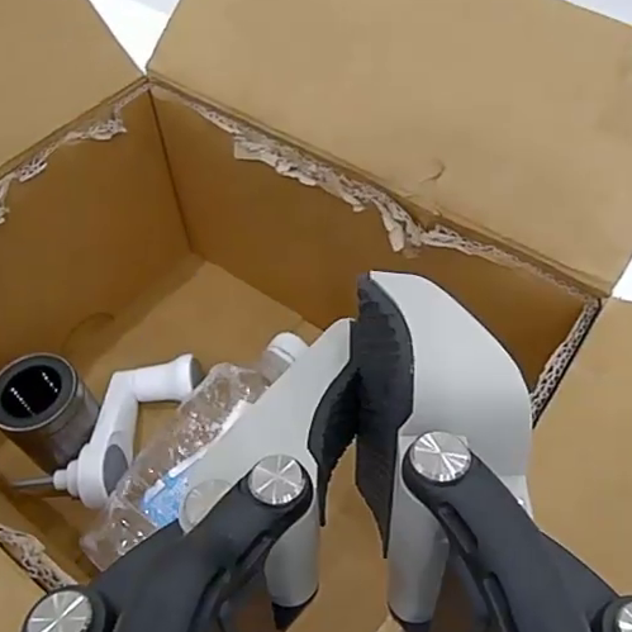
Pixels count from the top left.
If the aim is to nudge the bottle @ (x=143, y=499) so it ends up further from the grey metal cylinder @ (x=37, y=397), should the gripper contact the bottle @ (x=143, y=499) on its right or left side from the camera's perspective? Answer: left
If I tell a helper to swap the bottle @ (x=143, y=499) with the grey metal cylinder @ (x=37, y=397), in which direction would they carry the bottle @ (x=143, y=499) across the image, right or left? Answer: left
